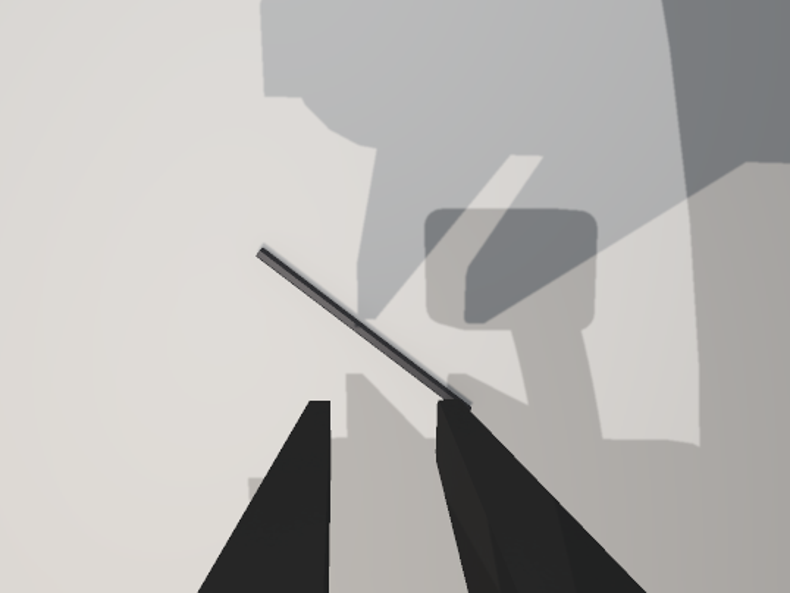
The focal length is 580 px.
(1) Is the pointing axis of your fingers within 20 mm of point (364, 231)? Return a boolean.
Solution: False
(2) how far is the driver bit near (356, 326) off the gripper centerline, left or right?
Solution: Left: 5 mm
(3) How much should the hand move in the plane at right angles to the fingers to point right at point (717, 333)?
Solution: Right: 98 mm; up: 10 mm
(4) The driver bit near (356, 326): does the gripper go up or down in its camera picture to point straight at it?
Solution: Up
